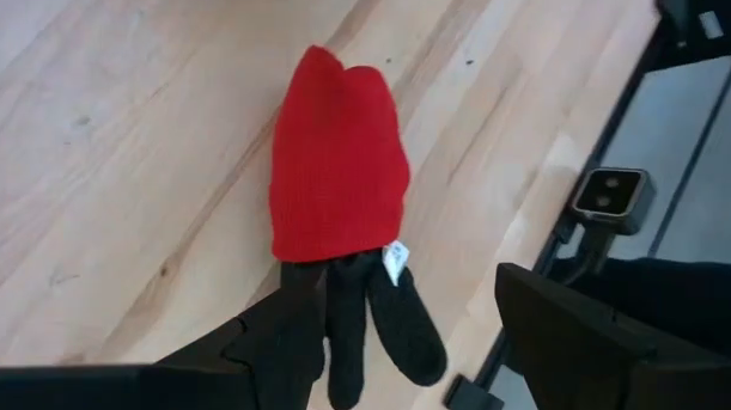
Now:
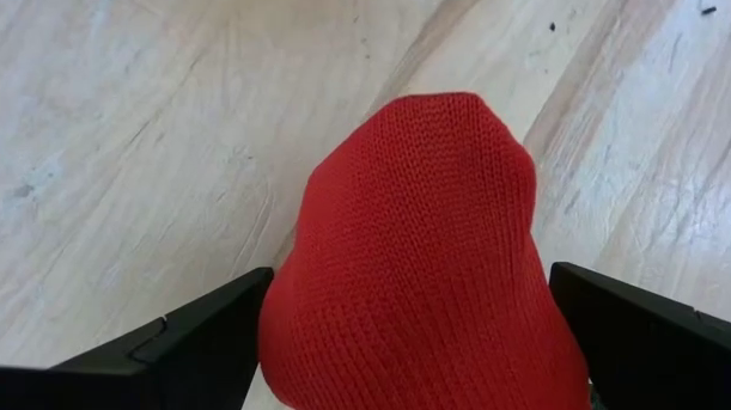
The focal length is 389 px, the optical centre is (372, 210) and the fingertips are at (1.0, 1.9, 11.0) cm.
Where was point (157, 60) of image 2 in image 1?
[168, 53]
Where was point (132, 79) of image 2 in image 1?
[152, 62]
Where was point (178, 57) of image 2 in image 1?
[181, 53]
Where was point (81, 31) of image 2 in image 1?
[125, 27]
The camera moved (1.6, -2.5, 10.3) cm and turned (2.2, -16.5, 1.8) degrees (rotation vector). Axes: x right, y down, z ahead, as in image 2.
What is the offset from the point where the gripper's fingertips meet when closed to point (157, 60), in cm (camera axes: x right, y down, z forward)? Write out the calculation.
Match in image 1: (168, 53)
Lens distortion: small
Without the rotation = (168, 53) rotated by (-2.2, 16.5, -1.8) degrees = (293, 89)
Shift in x = 293 - 157 = 136 px
Pixels from centre = 293 - 372 = -79 px
Depth = (focal length * move right - pixels from centre * move ahead) / shift = (389 * 1.6 - (-79) * 10.3) / 136 = (622.4 - (-813.7)) / 136 = 1436.1 / 136 = 10.6 cm
Right of the camera = (x - centre x) * depth / focal length = (157 - 372) * 10.6 / 389 = -5.9 cm
Down from the camera = (y - centre y) * depth / focal length = (60 - 210) * 10.6 / 389 = -4.1 cm
From the fingertips = (right, down, depth) - fingertips = (-5.9, -4.1, 10.6) - (1.0, 1.9, 11.0) = (-6.9, -6.0, -0.4) cm
Between the fingers? no
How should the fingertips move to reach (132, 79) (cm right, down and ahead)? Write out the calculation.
Match in image 1: (152, 62)
Lens distortion: small
Without the rotation = (152, 62) rotated by (-2.2, 16.5, -1.8) degrees = (280, 98)
Shift in x = 280 - 132 = 148 px
Pixels from centre = 280 - 372 = -92 px
Depth = (focal length * move right - pixels from centre * move ahead) / shift = (389 * 1.6 - (-92) * 10.3) / 148 = (622.4 - (-947.6)) / 148 = 1570 / 148 = 10.6 cm
Right of the camera = (x - centre x) * depth / focal length = (132 - 372) * 10.6 / 389 = -6.5 cm
Down from the camera = (y - centre y) * depth / focal length = (79 - 210) * 10.6 / 389 = -3.6 cm
From the fingertips = (right, down, depth) - fingertips = (-6.5, -3.6, 10.6) - (1.0, 1.9, 11.0) = (-7.5, -5.5, -0.4) cm
Between the fingers? no
